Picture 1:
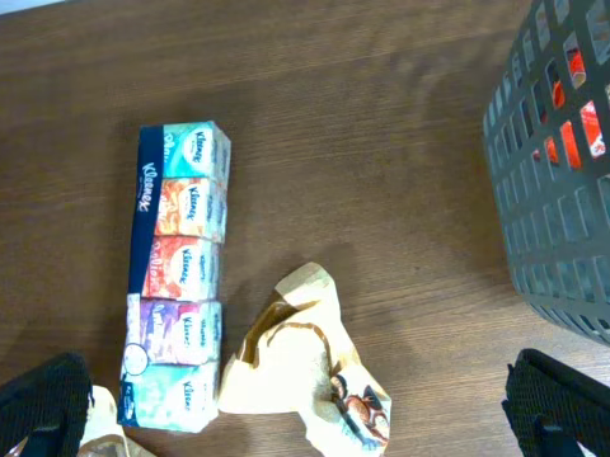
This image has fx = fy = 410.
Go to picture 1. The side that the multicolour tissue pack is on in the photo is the left.
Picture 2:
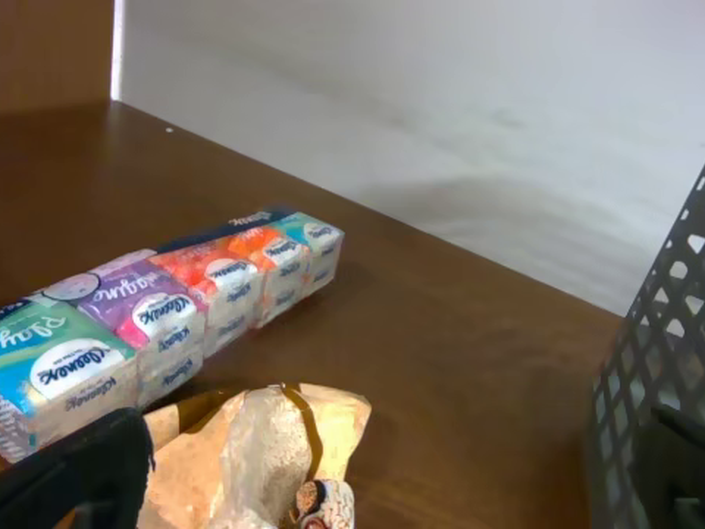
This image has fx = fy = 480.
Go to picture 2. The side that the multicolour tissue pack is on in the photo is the left.
